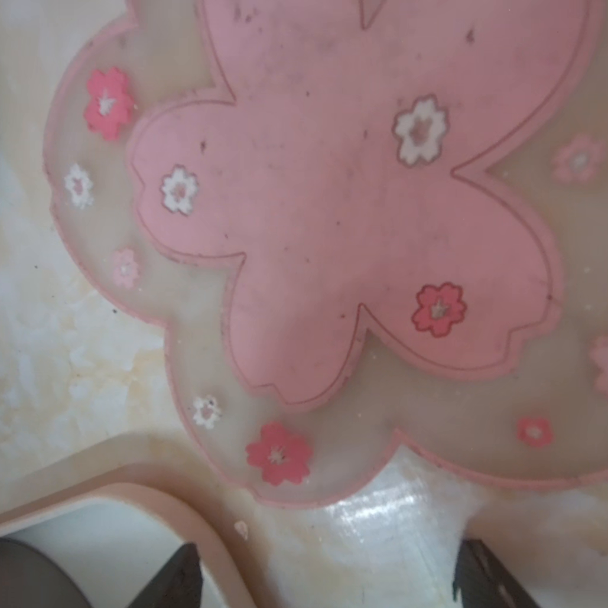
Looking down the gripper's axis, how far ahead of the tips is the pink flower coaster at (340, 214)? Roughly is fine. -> 3 cm
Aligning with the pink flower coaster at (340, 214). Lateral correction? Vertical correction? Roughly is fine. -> 0 cm right, 7 cm up
